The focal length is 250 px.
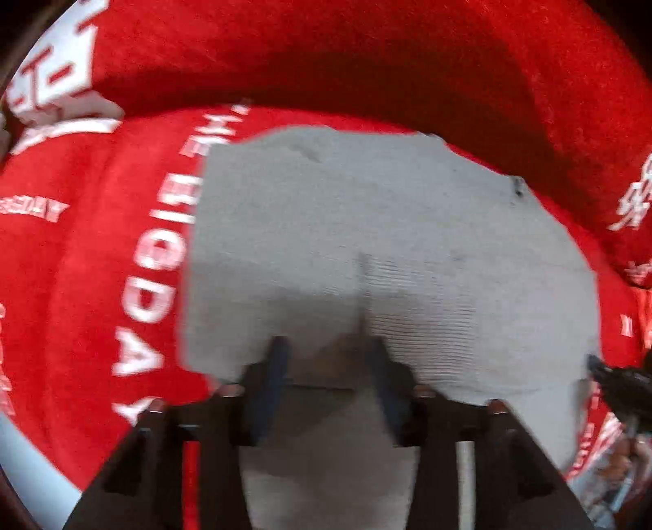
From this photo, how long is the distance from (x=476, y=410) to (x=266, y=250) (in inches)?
5.50

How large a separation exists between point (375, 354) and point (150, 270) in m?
0.177

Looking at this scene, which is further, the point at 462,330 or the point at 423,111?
the point at 423,111

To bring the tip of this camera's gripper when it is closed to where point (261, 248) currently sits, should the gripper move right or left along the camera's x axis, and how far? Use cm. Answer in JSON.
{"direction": "left", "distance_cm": 4.1}

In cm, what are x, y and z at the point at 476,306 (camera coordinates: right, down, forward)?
(11.0, 2.3, 16.1)

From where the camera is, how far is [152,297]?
0.158 metres

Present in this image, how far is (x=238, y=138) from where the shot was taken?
206 mm

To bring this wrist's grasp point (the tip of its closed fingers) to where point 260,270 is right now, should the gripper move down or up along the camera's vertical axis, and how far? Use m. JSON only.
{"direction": "up", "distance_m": 0.038}

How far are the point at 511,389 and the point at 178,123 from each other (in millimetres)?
419

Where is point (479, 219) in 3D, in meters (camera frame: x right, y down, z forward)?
(0.140, -0.052, 0.196)

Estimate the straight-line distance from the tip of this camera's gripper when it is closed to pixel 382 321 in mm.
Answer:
36

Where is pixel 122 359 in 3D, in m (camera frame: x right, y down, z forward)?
(-0.164, 0.067, 0.140)

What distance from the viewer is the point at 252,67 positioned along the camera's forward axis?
0.176 m

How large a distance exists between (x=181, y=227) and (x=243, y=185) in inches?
2.62

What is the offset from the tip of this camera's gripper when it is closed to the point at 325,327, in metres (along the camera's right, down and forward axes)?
(-0.001, -0.004, 0.014)

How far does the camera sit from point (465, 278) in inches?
6.52

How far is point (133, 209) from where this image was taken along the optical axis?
0.567ft

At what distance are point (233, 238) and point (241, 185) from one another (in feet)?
0.134

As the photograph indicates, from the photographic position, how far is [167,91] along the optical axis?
0.188m

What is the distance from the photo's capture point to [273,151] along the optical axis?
0.174 meters

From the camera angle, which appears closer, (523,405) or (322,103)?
(523,405)

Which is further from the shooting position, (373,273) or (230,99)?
(230,99)

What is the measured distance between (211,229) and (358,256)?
9.9 centimetres

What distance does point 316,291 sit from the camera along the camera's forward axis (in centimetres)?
14.8

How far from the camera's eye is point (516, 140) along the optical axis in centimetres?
20.4
